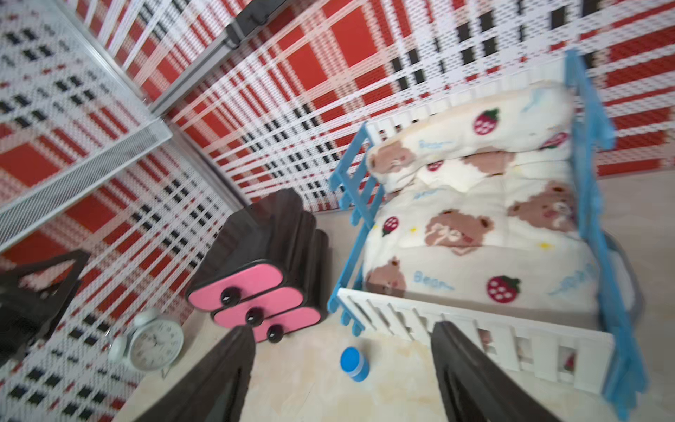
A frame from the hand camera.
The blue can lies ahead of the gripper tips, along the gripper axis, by 147 millimetres.
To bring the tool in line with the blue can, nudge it right.
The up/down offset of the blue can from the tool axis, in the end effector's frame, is 241 millimetres down.
